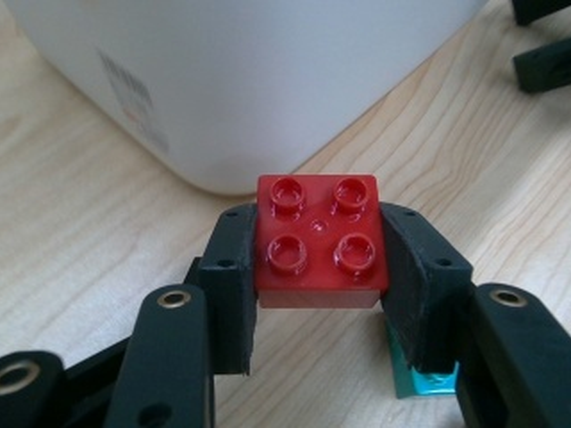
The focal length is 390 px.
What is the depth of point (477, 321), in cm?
6.7
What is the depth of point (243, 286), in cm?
7.5
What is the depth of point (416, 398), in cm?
13.5
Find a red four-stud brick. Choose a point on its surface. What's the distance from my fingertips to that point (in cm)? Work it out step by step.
Where the fingertips would meet: pixel (311, 240), depth ≈ 11.4 cm
Red four-stud brick: pixel (316, 243), depth ≈ 9.2 cm
Forward = object depth - fingertip depth = 9.2 - 11.4 = -2.2 cm
Right of the fingertips ≈ -0.1 cm
Down from the fingertips ≈ -0.1 cm
Distance = √(forward² + right² + down²) = √((-2.2)² + (-0.1)² + (-0.1)²) = 2.2 cm
